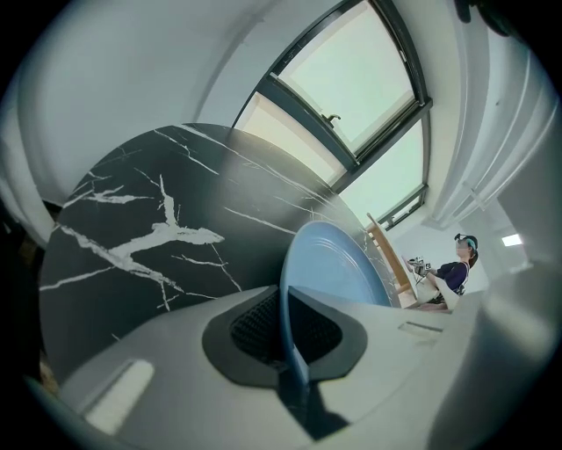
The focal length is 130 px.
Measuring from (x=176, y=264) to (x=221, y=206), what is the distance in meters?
0.075

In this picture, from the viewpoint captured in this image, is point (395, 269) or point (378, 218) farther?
point (378, 218)

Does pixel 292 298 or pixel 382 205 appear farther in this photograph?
pixel 382 205

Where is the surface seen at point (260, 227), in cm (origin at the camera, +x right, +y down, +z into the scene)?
(-2.3, 0.5, 15.4)

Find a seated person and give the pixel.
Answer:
[458, 270]

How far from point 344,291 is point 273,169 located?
275 millimetres

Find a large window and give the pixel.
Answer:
(352, 79)

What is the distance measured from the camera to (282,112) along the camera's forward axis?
56.8cm

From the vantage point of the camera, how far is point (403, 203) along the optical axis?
1.760 metres

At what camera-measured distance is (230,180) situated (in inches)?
6.76

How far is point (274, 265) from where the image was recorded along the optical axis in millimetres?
132

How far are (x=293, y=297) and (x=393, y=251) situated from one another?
3.681 feet

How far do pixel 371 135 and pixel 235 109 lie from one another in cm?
99.3

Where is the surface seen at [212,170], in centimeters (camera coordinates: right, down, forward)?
(-9.1, -7.1, 16.2)

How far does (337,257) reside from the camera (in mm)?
197

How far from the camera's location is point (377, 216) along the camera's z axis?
1891 millimetres

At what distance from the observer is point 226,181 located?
16.5cm

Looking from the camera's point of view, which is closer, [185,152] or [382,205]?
[185,152]

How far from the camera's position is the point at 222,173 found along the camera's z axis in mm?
170
